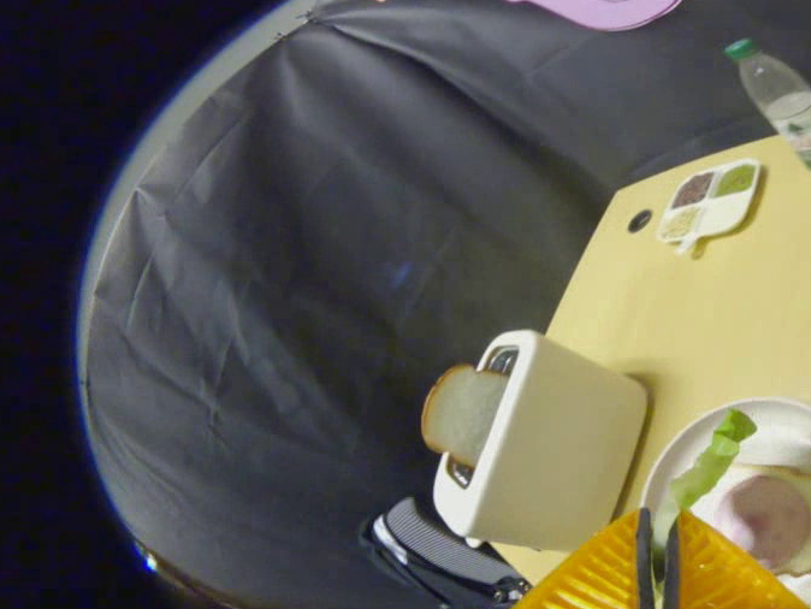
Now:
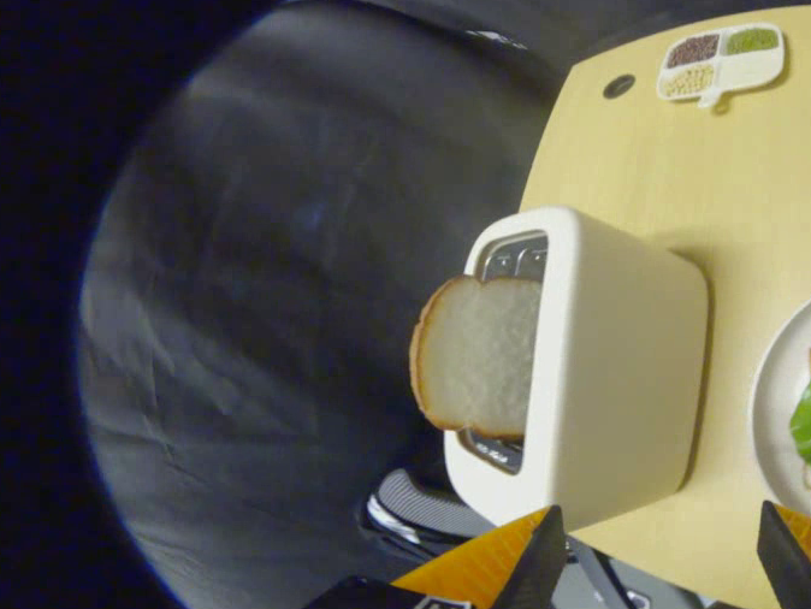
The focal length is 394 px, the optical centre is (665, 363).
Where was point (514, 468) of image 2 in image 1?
[465, 488]
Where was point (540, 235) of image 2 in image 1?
[516, 350]
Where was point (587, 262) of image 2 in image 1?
[535, 377]
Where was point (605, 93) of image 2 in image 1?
[630, 226]
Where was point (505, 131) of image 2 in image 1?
[555, 242]
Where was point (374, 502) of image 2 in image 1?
[381, 521]
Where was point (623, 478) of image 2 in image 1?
[539, 523]
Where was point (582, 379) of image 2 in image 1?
[516, 445]
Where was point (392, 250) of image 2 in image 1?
[451, 330]
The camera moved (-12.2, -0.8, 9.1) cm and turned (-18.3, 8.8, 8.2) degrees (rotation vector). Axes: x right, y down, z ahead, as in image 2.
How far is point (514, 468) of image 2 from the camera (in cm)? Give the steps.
Same point in image 1: (465, 488)
Lens distortion: too large to triangulate
Depth ≈ 20.8 cm
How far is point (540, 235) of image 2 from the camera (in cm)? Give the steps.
Same point in image 1: (516, 350)
Lens distortion: too large to triangulate
Depth ≈ 20.6 cm
